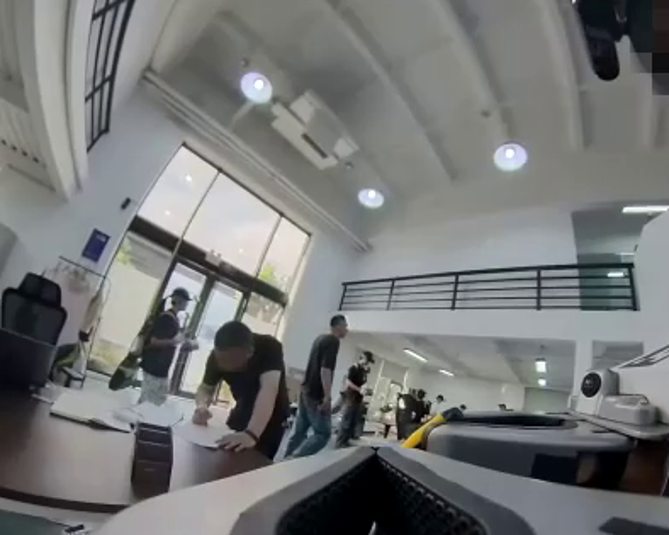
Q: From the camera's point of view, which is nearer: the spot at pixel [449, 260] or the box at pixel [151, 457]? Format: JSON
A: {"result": "box at pixel [151, 457]"}
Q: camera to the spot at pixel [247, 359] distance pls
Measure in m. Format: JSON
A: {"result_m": 1.12}
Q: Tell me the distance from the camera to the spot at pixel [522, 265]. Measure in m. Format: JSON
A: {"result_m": 3.80}
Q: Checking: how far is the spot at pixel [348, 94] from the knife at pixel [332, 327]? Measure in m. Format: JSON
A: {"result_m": null}
